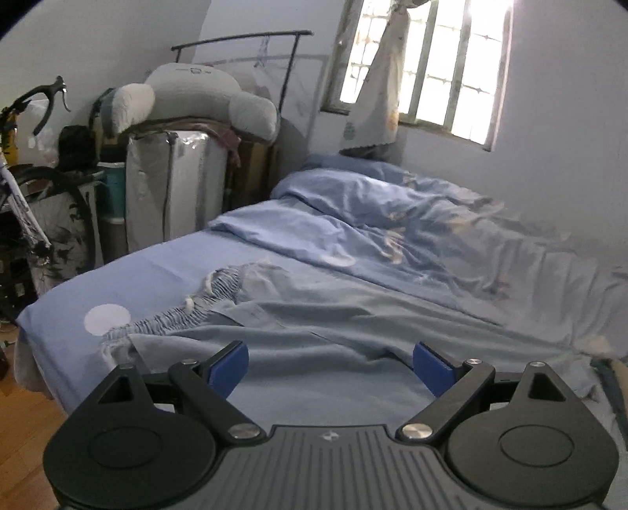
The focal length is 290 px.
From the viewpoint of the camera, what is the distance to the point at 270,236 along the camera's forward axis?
0.845m

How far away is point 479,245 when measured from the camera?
894mm

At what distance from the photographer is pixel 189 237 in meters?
0.773

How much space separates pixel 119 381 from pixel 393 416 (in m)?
0.372

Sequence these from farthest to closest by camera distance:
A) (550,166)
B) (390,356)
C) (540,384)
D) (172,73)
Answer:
(550,166)
(172,73)
(390,356)
(540,384)

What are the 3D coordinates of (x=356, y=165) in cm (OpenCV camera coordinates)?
(13.0, -50.9, 130.2)

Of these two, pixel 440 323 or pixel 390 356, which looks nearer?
pixel 390 356

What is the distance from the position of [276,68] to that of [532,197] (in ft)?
5.137

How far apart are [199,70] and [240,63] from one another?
2.175 ft

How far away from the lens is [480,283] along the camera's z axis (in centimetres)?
82.2

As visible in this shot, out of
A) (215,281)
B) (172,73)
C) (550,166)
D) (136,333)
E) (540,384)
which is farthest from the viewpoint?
(550,166)

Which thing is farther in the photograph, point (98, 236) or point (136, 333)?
point (98, 236)

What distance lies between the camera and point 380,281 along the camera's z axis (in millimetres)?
745

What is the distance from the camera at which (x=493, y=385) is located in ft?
0.260

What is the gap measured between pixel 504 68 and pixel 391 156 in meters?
0.830

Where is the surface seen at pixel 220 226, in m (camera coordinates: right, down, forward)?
(-0.332, -0.146, 0.849)

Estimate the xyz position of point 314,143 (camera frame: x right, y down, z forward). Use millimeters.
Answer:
(-78, -714, 1488)

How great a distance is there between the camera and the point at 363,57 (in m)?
1.333

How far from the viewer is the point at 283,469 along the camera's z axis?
45 mm

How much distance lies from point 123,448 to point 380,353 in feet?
1.479

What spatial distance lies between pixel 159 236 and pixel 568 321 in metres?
1.530

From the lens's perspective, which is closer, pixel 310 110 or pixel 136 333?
pixel 136 333

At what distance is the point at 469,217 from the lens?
3.170 feet
